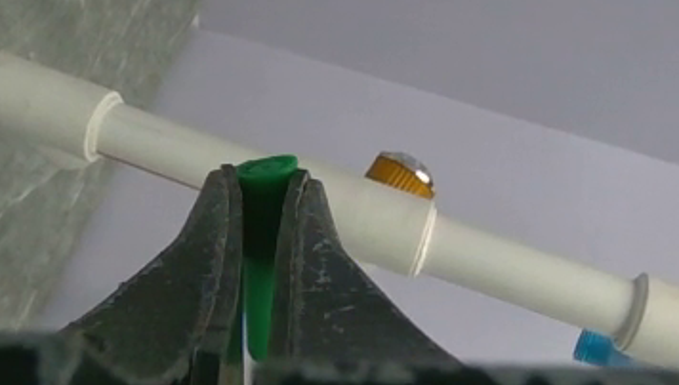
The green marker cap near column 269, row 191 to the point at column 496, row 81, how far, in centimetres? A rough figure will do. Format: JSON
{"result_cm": 83}
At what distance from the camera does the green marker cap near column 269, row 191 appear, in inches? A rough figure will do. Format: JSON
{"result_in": 5}
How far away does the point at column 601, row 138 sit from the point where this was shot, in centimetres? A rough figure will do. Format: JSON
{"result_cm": 97}
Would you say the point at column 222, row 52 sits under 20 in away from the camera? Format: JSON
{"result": false}
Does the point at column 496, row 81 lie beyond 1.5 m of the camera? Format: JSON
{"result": false}
